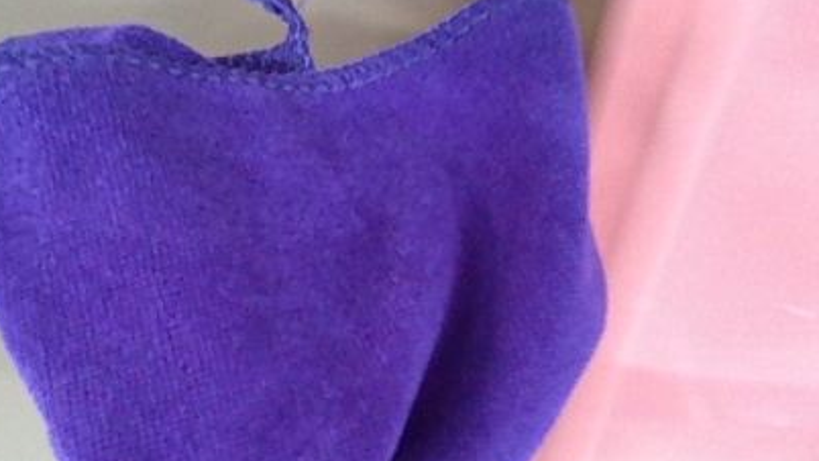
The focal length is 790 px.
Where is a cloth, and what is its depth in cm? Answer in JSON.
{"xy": [296, 298], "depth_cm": 12.2}
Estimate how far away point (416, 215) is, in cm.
13.0
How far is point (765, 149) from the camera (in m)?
0.294
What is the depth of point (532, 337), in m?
0.138
